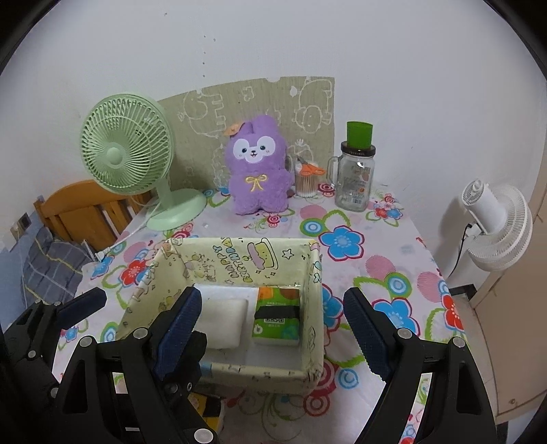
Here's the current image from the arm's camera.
3D distance between the spot at [270, 234] and the spot at [397, 255] (centimetres): 24.2
viewer distance to the spot at [284, 339] (centimetres): 21.1
the spot at [214, 125] camera depth (centimetres): 46.6
